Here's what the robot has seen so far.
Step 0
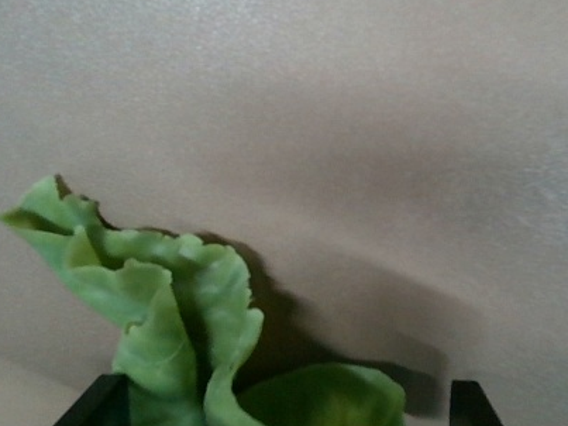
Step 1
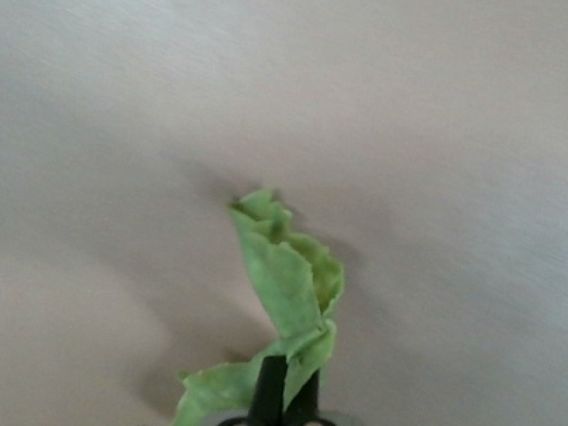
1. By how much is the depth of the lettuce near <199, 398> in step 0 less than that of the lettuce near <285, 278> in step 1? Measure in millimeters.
35 millimeters
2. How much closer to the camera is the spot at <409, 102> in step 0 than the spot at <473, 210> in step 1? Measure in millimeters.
75 millimeters
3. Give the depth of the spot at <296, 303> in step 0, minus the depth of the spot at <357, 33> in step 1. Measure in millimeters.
-45 millimeters
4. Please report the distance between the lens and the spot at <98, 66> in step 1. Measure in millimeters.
199 millimeters
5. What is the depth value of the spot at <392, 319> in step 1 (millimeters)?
218 millimeters
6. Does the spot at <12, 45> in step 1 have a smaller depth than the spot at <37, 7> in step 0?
no
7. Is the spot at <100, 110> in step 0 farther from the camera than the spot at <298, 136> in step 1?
no
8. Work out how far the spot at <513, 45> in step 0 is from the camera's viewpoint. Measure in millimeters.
126 millimeters
